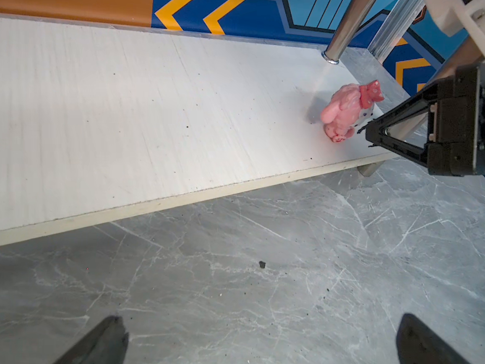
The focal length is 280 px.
Prompt: In the camera on the hand, the pink-white figurine is how much up or down from the gripper center line, in cm? Digits only. Count down as positive.
Response: -2.2

Prompt: For alignment with the pink-white figurine, would you move the gripper left or right?
Response: right

Prompt: How deep is the pink-white figurine relative to the fingertips, in the gripper's pointing direction, in cm? Digits only.
Response: 21.5

